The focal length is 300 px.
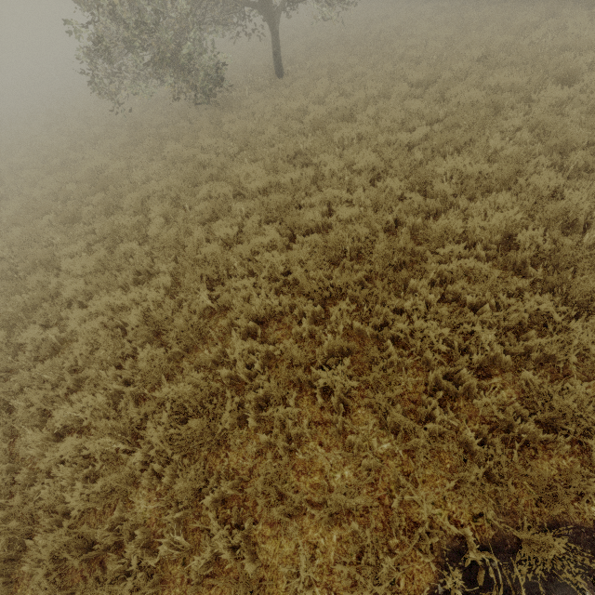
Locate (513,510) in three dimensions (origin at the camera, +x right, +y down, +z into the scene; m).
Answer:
(2.19, 2.16, 3.01)

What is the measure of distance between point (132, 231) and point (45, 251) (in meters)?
2.48

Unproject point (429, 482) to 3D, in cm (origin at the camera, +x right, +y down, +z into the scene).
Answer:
(147, 205, 331)

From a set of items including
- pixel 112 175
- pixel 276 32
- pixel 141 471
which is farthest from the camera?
pixel 276 32

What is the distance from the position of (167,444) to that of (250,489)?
1.39 metres

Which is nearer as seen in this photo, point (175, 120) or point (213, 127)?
point (213, 127)

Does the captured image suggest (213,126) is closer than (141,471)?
No

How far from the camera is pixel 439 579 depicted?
9.24 ft

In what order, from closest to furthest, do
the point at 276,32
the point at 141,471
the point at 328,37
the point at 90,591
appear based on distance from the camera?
the point at 90,591 → the point at 141,471 → the point at 276,32 → the point at 328,37

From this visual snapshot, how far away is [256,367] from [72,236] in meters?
7.46

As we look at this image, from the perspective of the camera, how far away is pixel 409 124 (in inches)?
341

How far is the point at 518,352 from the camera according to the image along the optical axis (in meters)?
3.82

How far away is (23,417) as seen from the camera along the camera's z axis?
4.68m

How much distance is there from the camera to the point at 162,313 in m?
5.64

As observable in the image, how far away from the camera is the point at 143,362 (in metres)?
4.79

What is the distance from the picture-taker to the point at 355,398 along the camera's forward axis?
13.5 feet

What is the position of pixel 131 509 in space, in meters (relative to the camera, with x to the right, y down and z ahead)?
(-2.12, 2.70, 3.79)

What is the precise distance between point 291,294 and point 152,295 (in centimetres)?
270

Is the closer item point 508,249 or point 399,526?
point 399,526

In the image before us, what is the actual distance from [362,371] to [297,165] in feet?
22.2

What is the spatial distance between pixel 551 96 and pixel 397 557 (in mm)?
10495

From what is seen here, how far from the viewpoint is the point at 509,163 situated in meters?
5.98

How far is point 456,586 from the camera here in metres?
2.68
